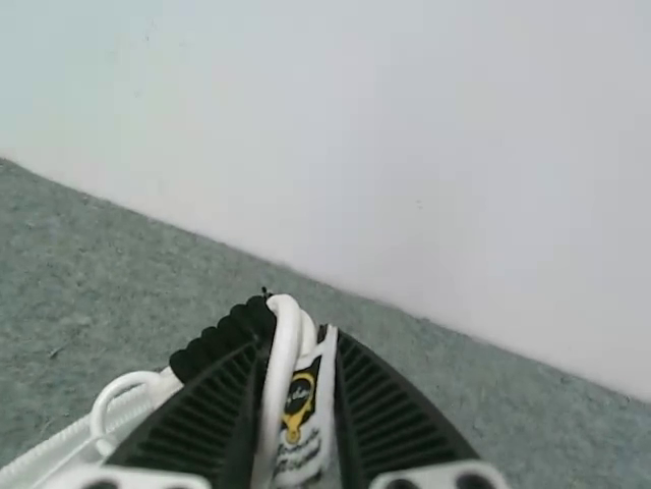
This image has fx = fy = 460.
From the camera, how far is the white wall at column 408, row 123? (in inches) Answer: Depth: 14.9 inches.
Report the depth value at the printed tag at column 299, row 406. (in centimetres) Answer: The camera is 10.8 centimetres from the printed tag at column 299, row 406.
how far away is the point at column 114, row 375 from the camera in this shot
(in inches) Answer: Roughly 14.3 inches.
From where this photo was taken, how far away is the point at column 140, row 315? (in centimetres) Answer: Close to 40.5 centimetres.
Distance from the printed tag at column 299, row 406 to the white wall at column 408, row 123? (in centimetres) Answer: The distance is about 31.3 centimetres.
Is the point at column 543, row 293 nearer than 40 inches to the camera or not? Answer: Yes
